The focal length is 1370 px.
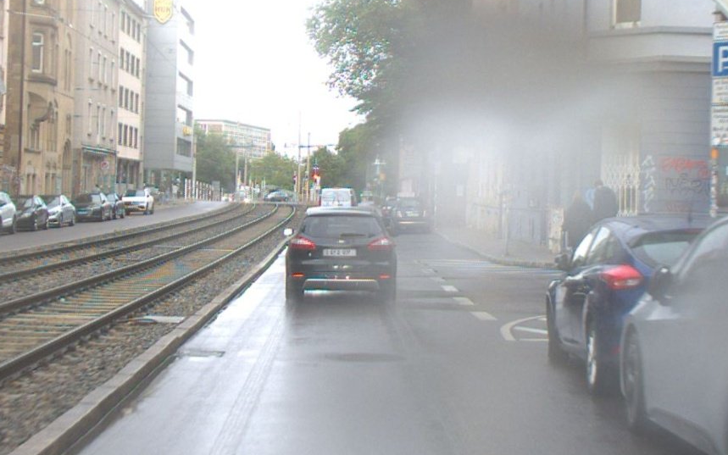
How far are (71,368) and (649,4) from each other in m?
23.8

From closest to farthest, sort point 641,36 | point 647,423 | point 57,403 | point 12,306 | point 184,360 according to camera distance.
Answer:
point 647,423 < point 57,403 < point 184,360 < point 12,306 < point 641,36

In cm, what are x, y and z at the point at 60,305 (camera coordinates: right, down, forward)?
(-447, 109, 2022)

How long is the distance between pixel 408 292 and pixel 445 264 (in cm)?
1417

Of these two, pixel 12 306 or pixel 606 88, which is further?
pixel 606 88

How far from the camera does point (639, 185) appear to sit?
1359 inches

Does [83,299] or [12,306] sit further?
[83,299]

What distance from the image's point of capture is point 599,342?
11667mm

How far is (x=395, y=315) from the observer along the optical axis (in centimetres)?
1969

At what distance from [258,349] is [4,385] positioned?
4639 mm

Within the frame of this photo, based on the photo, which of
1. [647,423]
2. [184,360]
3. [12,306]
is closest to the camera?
[647,423]

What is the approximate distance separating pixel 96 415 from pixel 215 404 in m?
1.63

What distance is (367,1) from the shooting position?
241 ft

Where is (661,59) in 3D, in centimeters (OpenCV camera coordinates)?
(725, -390, 3327)

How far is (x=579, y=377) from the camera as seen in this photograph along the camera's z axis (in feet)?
42.5

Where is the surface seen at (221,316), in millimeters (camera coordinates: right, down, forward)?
(-1999, 1194, 19290)

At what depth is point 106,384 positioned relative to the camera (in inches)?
441

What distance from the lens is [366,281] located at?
21139 mm

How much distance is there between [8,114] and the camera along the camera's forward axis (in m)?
70.8

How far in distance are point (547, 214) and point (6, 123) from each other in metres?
34.7

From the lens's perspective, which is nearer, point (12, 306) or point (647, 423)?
point (647, 423)

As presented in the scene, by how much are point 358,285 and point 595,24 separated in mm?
15882

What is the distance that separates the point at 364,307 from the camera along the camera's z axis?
2149 centimetres
